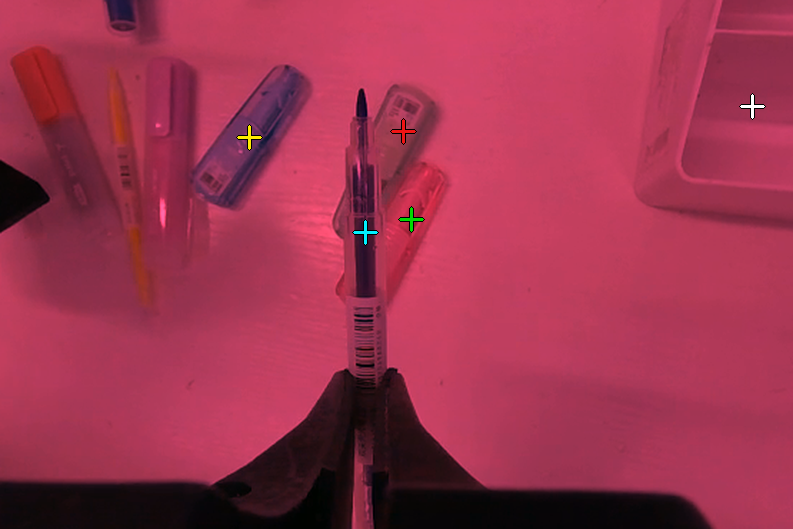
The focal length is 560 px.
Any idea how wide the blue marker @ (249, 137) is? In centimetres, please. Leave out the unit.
2.6

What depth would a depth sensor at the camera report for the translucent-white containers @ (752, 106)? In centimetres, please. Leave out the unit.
24.8

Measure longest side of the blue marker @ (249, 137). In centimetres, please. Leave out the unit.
8.5

